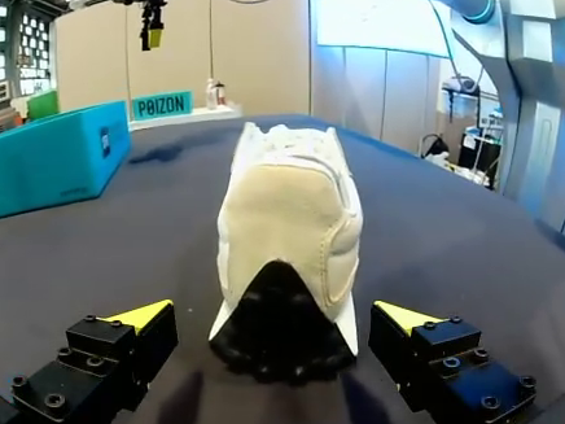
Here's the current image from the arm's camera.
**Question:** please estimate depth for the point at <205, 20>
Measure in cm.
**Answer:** 176.9 centimetres

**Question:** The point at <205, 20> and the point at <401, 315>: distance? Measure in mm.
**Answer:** 2410 millimetres

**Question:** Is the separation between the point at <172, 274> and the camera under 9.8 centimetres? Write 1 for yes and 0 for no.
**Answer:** 0

